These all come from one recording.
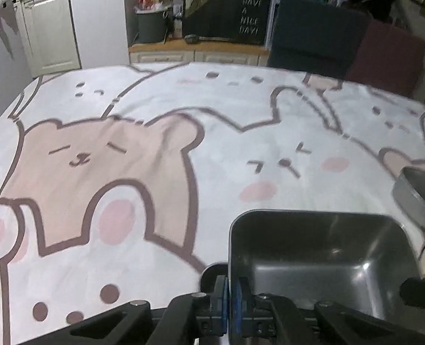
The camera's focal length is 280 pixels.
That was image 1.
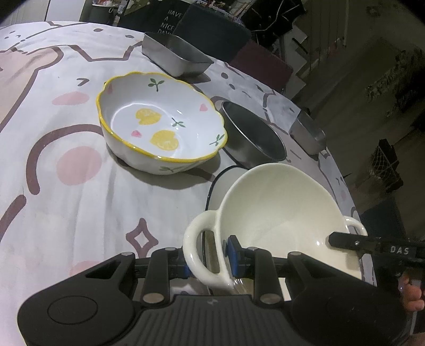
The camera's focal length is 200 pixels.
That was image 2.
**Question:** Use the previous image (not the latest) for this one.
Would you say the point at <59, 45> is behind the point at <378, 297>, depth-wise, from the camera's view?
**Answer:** yep

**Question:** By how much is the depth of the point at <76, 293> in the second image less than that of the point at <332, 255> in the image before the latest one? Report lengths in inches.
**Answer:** 5.6 inches

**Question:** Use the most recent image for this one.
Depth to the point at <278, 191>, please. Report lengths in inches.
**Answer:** 7.3 inches

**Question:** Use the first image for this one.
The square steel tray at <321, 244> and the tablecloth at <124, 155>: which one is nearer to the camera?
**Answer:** the square steel tray

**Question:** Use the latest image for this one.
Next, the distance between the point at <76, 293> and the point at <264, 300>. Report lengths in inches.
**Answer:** 2.7 inches

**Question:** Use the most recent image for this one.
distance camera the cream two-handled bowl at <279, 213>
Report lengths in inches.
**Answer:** 7.5 inches

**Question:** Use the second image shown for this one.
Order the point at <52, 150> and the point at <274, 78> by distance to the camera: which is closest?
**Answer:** the point at <52, 150>

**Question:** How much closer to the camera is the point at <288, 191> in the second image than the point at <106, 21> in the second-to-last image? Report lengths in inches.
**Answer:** 65.5 inches

